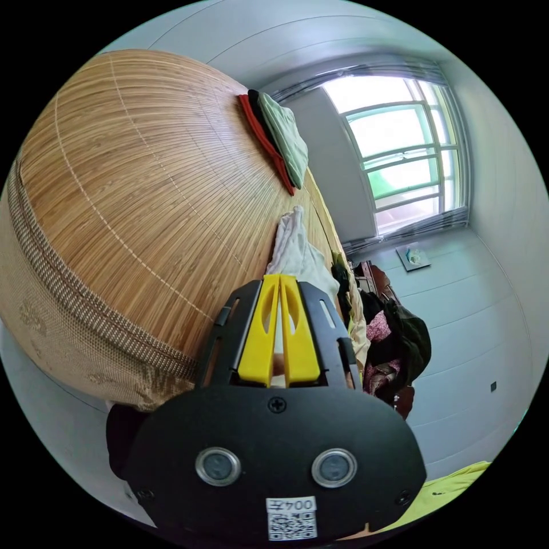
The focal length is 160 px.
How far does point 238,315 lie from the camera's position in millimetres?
86

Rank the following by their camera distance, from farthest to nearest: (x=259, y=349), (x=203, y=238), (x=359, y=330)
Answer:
(x=359, y=330)
(x=203, y=238)
(x=259, y=349)

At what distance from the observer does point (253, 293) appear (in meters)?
0.102

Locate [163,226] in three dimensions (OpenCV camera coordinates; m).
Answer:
(-0.075, -0.035, 0.089)

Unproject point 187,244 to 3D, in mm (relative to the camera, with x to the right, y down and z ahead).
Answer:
(-64, -25, 106)

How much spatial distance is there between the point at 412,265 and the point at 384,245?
598 mm

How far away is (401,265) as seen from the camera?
2037mm

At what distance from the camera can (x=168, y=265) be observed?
0.089 meters

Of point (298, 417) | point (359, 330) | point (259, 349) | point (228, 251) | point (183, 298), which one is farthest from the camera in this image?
point (359, 330)

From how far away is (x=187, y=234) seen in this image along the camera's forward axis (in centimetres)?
10.7

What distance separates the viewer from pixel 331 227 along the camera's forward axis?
1344mm

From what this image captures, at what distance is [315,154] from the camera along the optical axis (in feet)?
5.129

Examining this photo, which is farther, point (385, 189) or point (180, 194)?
point (385, 189)

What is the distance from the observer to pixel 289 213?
32.3 centimetres

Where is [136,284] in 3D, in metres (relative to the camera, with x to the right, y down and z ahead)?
(-0.075, 0.003, 0.068)

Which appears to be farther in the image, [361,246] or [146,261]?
[361,246]

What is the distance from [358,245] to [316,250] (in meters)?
2.369

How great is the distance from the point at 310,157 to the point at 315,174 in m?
0.226

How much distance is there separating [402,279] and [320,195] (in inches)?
68.87

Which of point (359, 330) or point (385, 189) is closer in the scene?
point (359, 330)

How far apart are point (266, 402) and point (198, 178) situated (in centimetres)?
17.5

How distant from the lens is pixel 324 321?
8.4 centimetres

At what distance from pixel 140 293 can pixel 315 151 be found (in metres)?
2.183
